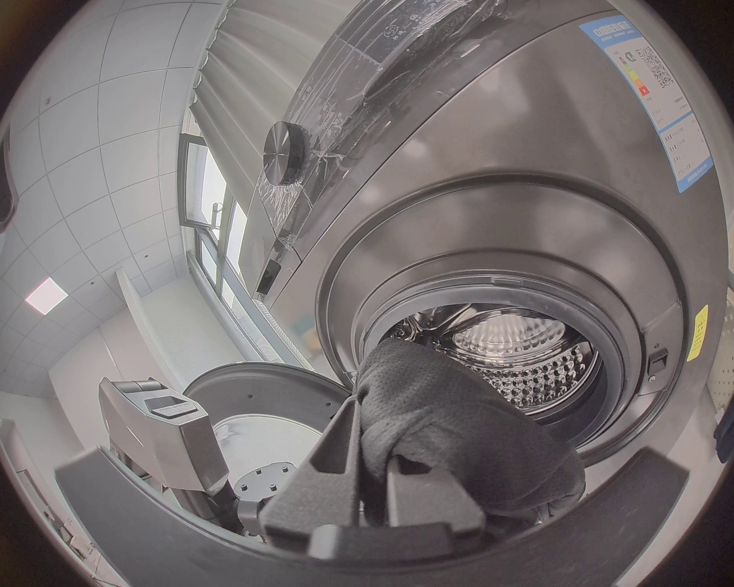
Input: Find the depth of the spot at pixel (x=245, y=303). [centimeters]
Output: Maybe 250.5 centimeters.
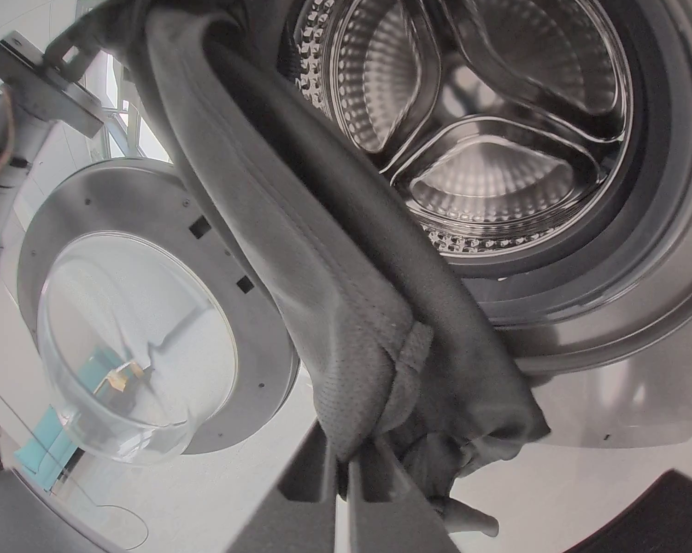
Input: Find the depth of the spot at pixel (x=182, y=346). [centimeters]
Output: Maybe 23.9 centimeters.
